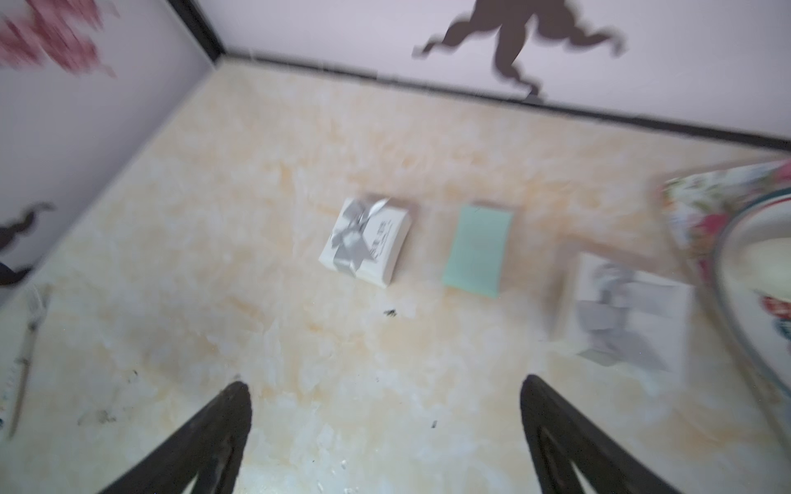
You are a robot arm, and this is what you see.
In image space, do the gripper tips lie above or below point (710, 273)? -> below
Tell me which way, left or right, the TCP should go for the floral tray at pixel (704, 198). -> right
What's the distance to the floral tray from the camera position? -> 26.4 cm
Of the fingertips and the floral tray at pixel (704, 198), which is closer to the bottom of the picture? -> the fingertips
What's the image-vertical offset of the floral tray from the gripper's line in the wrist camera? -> 0.1 cm up
